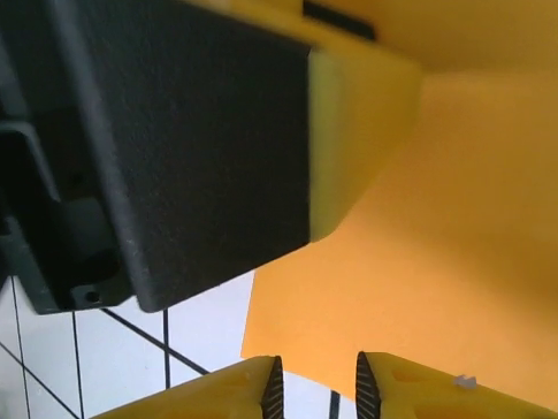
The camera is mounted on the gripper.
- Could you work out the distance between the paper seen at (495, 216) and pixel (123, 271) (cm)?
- 8.8 cm
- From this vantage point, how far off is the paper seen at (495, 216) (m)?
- 0.111 m
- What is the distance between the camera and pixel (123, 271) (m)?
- 0.090 m
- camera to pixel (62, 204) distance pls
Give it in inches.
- 3.4 in
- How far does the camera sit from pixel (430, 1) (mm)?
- 113 mm
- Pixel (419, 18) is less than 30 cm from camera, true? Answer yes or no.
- yes
